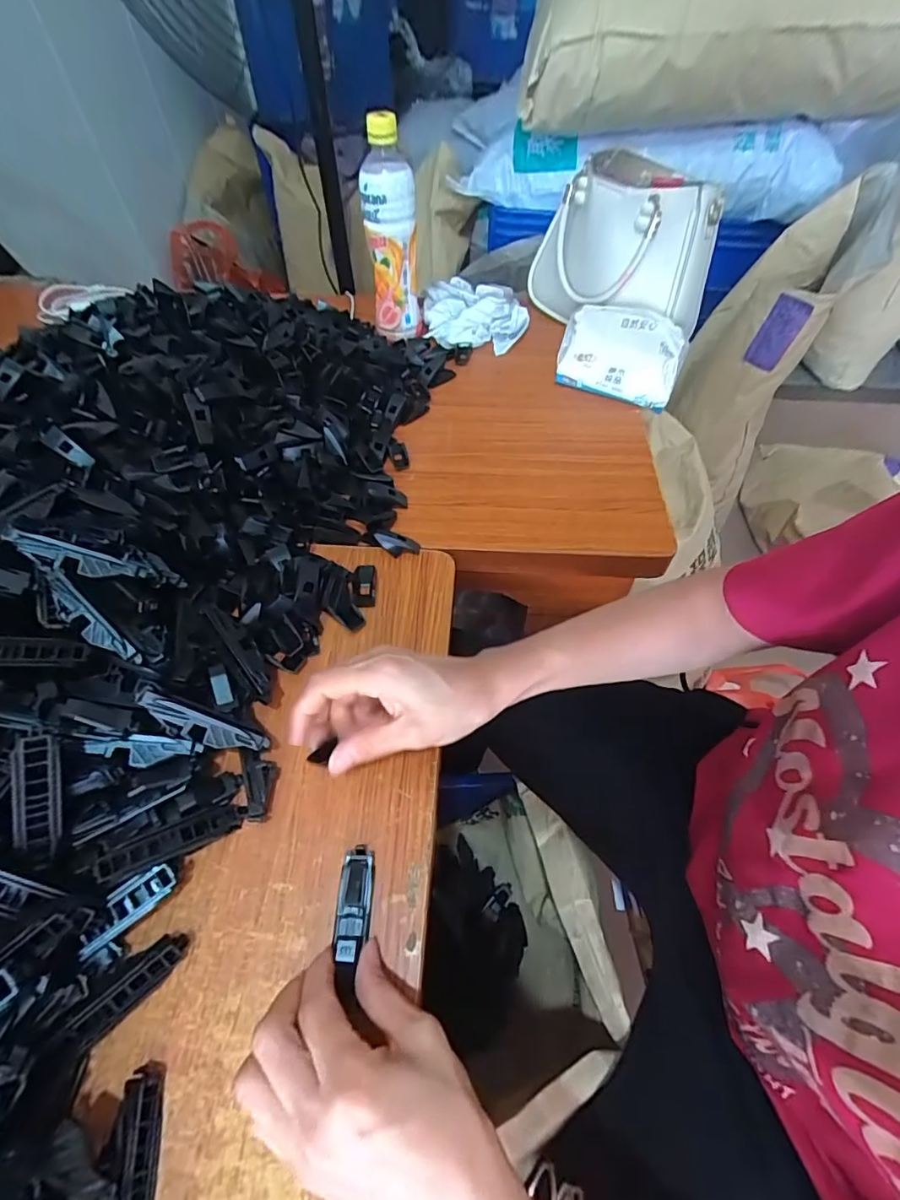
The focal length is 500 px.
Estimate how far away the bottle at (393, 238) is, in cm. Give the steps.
Edge pixels: (383, 109), (393, 340)
Actual size ≈ 27.7 cm
Apparent size = √((393 − 383)² + (340 − 109)²) = 231 px
Distance = focal length × actual size / apparent size = 500 × 27.7 / 231 = 60.0 cm
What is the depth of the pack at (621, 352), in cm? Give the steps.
Edge pixels: (563, 337), (678, 371)
Actual size ≈ 14.4 cm
Apparent size = √((678 − 563)² + (371 − 337)²) = 120 px
Distance = focal length × actual size / apparent size = 500 × 14.4 / 120 = 60.0 cm
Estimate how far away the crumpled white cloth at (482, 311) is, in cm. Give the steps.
Edge pixels: (422, 316), (529, 316)
Actual size ≈ 14.6 cm
Apparent size = 529 − 422 = 107 px
Distance = focal length × actual size / apparent size = 500 × 14.6 / 107 = 68.2 cm
